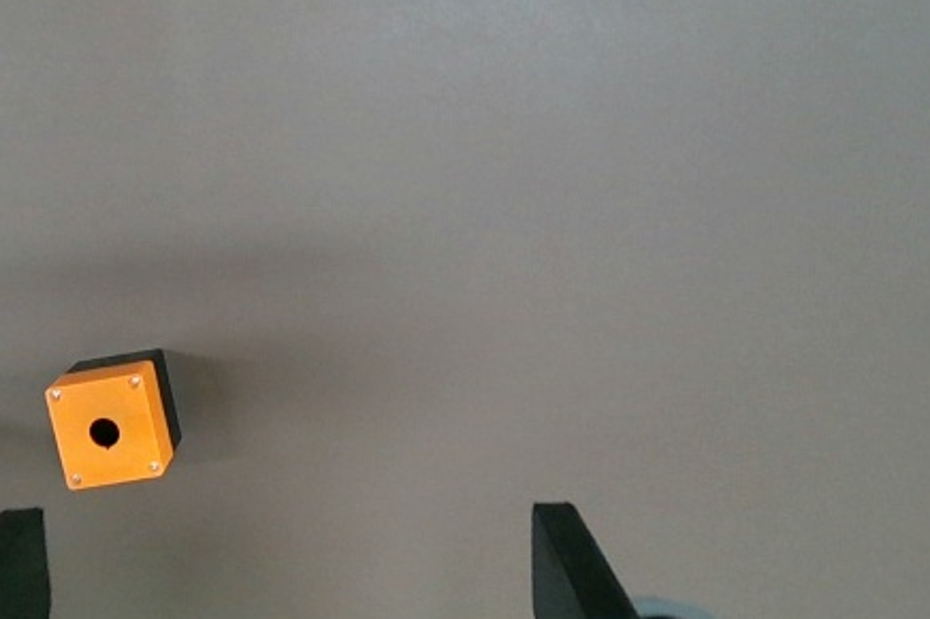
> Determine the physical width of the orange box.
The orange box: about 8.6 centimetres.
